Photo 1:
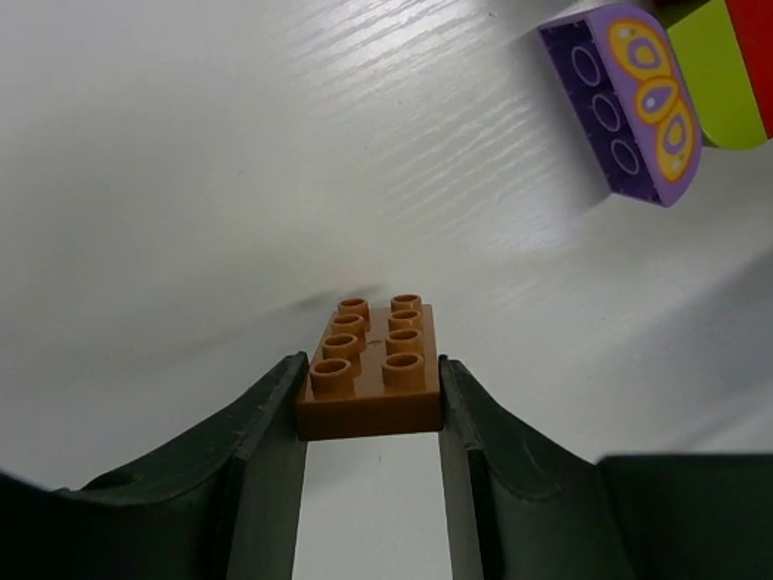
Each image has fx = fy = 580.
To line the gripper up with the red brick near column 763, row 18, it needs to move 11.1 cm right.
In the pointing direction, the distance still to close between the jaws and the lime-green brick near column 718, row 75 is 7.3 cm.
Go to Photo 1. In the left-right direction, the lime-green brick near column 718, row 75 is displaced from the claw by 10.0 cm right.
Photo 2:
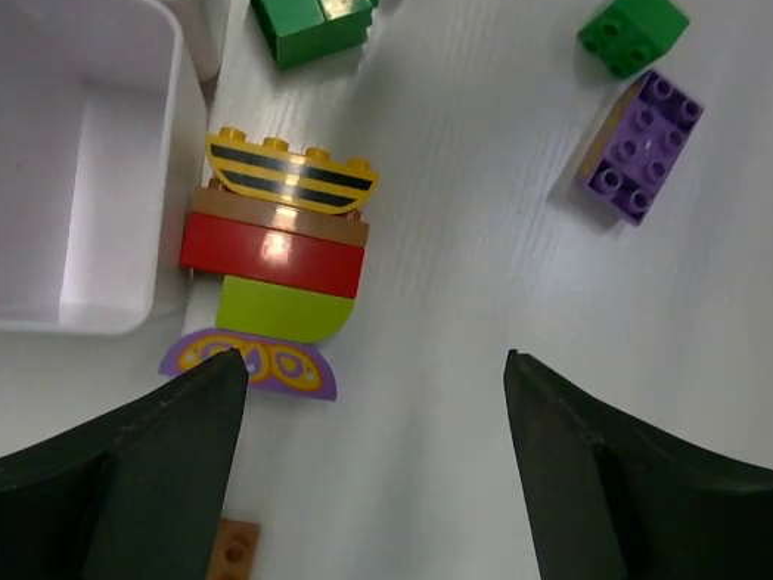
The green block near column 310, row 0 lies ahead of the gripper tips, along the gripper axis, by 13.7 cm.
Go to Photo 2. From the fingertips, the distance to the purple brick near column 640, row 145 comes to 17.1 cm.
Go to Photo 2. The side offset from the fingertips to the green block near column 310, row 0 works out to 2.5 cm left.
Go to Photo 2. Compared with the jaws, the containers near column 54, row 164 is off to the left.
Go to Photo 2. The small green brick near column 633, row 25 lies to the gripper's right.
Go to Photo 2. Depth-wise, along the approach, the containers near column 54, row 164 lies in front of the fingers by 9.4 cm.
